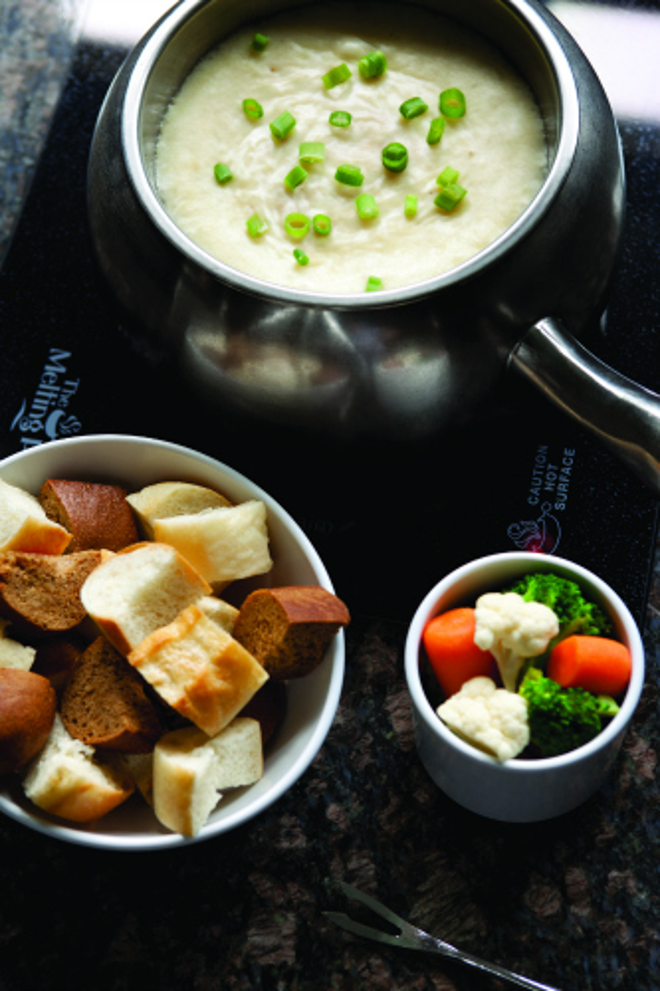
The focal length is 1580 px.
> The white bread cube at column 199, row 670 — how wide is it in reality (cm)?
about 4.0 cm
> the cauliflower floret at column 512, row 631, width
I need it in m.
about 0.030 m
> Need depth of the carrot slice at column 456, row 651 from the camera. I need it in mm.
about 567 mm
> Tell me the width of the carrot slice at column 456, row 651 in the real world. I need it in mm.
about 26 mm
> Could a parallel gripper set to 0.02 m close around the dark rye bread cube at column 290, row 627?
no
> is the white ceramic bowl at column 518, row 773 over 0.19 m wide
no
